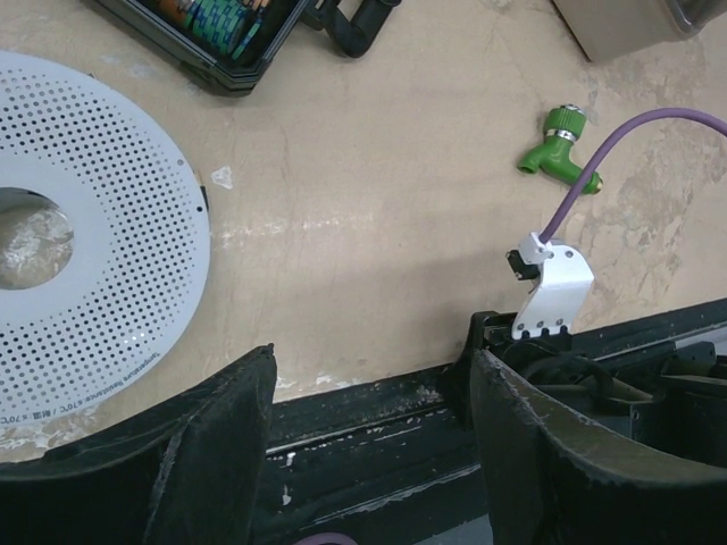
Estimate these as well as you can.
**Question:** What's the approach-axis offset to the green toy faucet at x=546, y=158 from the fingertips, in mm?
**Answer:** 343

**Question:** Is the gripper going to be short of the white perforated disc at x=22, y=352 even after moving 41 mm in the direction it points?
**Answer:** yes

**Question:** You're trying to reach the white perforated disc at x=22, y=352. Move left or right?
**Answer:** left

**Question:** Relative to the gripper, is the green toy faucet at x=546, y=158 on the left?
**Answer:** no

